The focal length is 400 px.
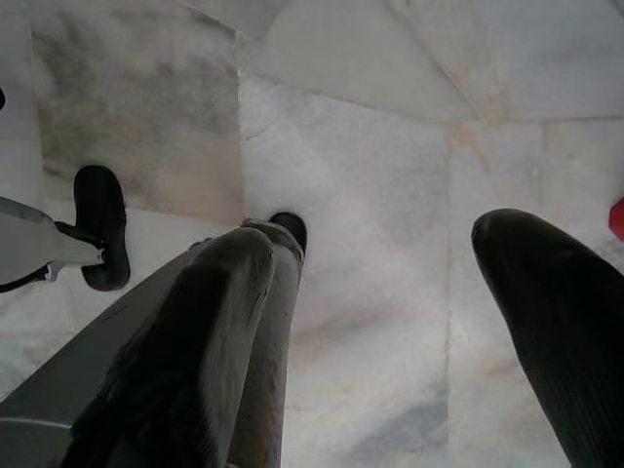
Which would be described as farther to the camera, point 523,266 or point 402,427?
point 402,427

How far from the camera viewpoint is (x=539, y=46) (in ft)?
1.973

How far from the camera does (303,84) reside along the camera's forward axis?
60.3 centimetres

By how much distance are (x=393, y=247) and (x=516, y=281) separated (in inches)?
22.02

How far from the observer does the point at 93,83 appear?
60.0 centimetres

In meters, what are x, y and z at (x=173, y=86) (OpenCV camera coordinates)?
(-0.214, -0.223, 0.601)

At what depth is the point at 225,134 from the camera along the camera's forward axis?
2.002ft

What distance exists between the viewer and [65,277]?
0.634 metres

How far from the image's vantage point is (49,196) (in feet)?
2.036

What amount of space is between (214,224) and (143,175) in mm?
133

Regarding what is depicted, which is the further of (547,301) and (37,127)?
(37,127)

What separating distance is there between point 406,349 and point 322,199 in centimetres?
28.5

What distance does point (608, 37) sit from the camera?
0.601 metres

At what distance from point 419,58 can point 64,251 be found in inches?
23.11

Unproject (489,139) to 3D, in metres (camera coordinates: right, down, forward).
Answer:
(0.277, -0.144, 0.616)

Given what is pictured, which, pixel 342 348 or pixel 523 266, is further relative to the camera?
pixel 342 348

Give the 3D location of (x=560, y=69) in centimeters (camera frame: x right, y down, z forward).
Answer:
(38.1, -25.1, 60.6)

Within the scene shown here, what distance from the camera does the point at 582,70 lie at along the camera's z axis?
60.7 centimetres

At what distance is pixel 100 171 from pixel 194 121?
164mm

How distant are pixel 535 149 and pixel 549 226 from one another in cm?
62.4

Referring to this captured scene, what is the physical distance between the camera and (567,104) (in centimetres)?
61.3
